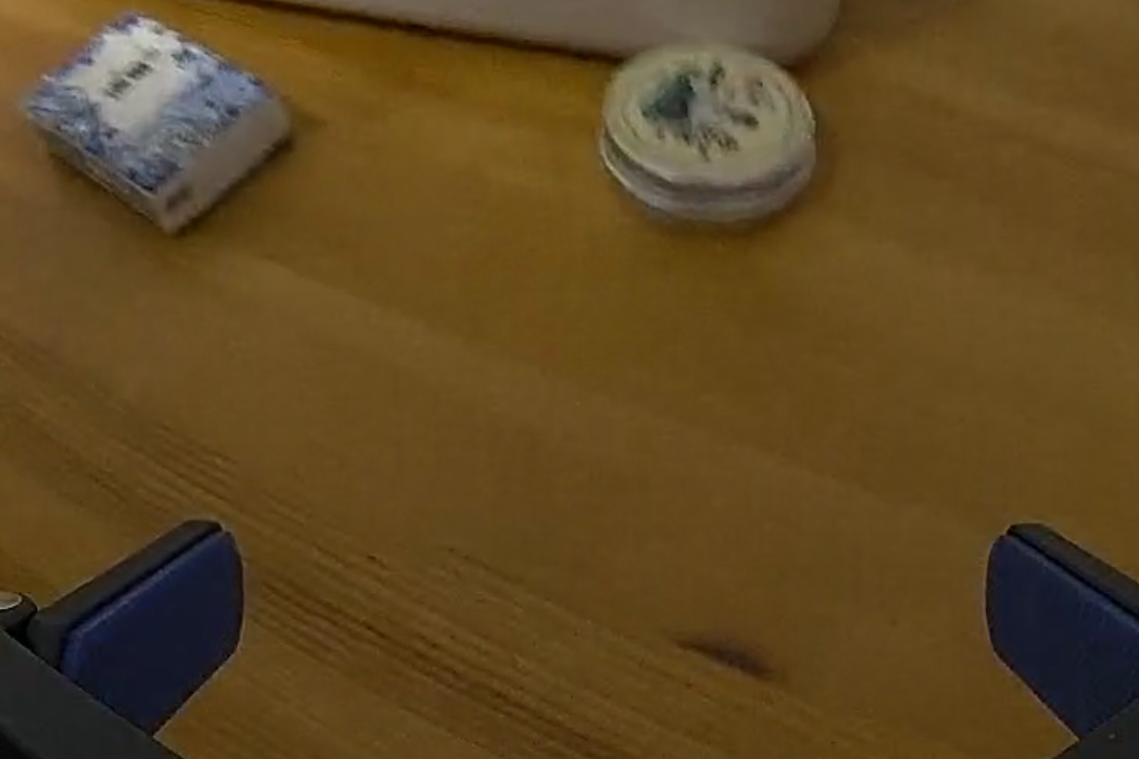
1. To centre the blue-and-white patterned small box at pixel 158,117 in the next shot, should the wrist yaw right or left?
left
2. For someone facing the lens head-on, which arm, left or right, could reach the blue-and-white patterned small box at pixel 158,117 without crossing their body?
right
